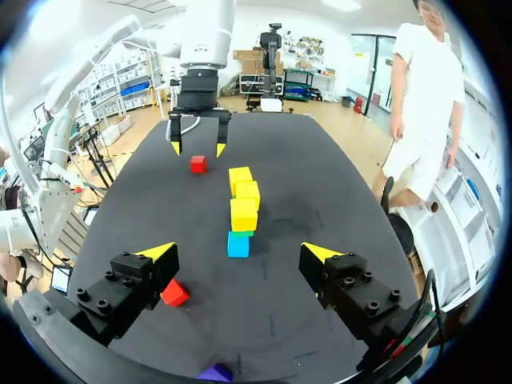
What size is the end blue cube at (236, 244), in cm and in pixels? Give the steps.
Actual size ≈ 3.0 cm
Edges: (227, 244), (249, 244)
Size in the image = 249 − 227 = 22 px
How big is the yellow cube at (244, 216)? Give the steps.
Actual size ≈ 4.0 cm
Edges: (244, 198), (244, 230)
Size in the image = 230 − 198 = 32 px
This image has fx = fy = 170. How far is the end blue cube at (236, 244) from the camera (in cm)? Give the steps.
Distance from the camera = focal length × actual size ÷ size in the image = 170 × 3.0 ÷ 22 = 23.2 cm
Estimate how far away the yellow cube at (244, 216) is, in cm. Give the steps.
Distance from the camera = focal length × actual size ÷ size in the image = 170 × 4.0 ÷ 32 = 21.2 cm
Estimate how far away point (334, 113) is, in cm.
302.6
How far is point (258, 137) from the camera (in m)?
0.51
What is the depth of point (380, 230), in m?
0.26
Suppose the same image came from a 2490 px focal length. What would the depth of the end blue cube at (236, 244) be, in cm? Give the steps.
Distance from the camera = focal length × actual size ÷ size in the image = 2490 × 3.0 ÷ 22 = 339.5 cm
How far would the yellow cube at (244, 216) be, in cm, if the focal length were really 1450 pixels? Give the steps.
Distance from the camera = focal length × actual size ÷ size in the image = 1450 × 4.0 ÷ 32 = 181.2 cm
